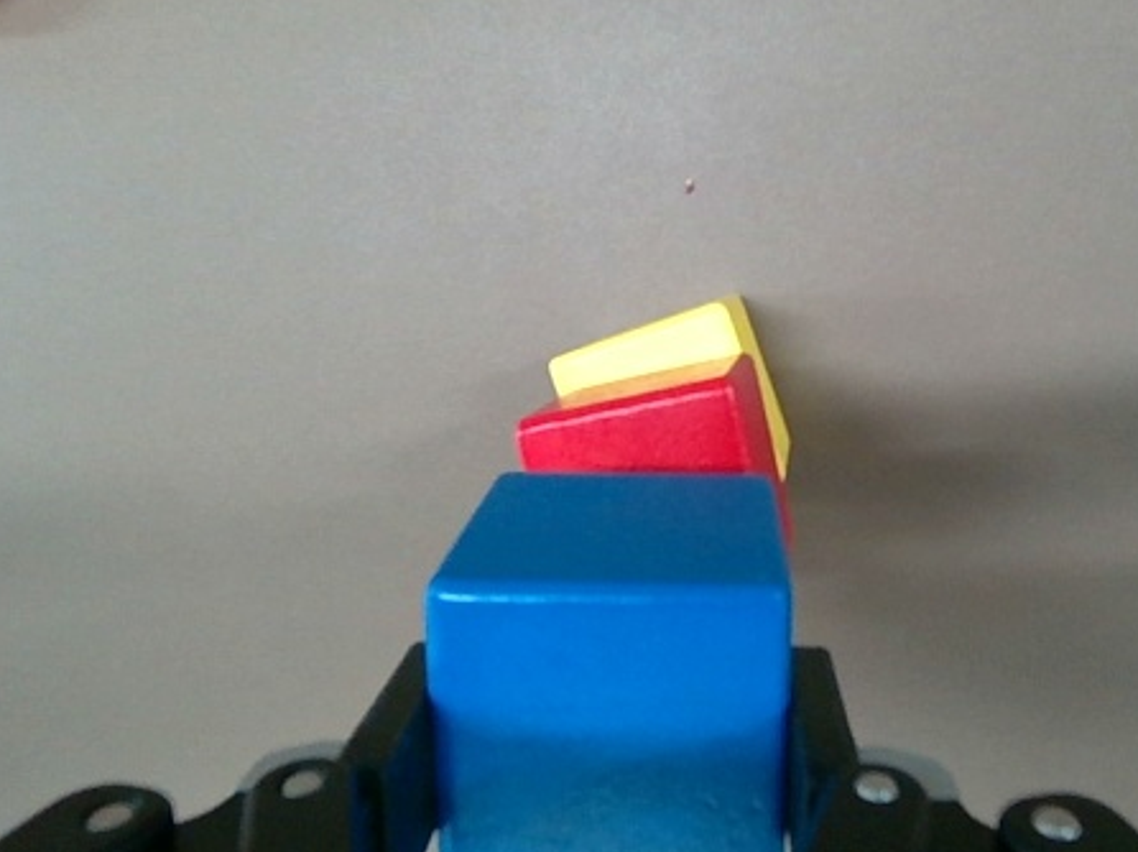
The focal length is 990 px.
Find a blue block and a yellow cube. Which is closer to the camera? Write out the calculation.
Blue block: at (608, 608), depth ≈ 13.8 cm
Yellow cube: at (710, 332), depth ≈ 25.2 cm
Depths: 13.8 < 25.2
Answer: blue block
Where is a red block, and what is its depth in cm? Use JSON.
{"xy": [692, 417], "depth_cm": 20.9}
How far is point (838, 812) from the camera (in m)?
0.110
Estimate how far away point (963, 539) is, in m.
0.300
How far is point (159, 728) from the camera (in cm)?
35.0
